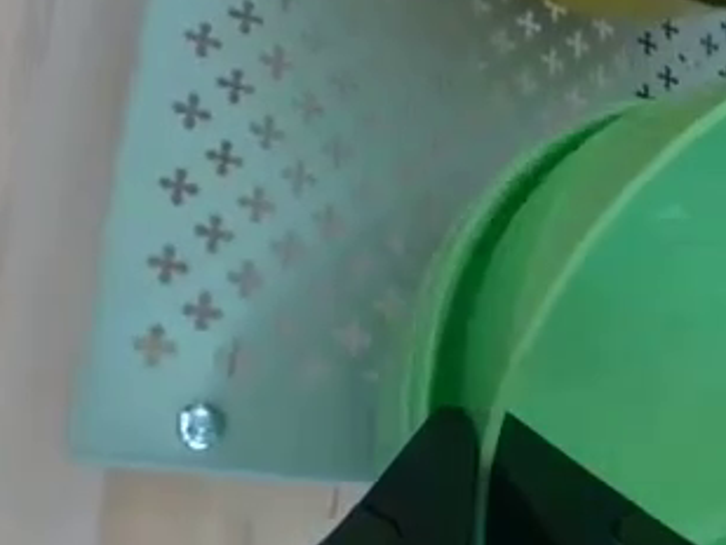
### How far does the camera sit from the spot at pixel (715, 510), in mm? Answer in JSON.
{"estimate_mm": 153}

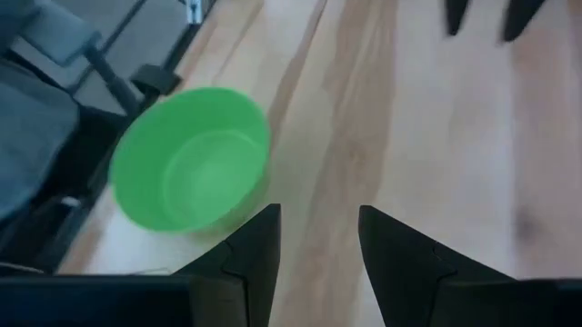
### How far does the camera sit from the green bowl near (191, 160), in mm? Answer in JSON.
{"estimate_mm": 256}

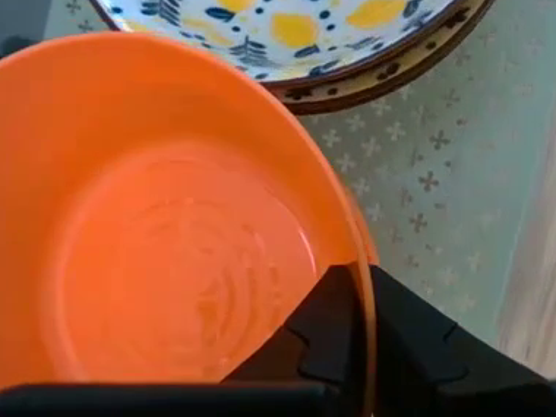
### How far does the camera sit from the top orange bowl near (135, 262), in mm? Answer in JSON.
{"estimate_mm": 144}

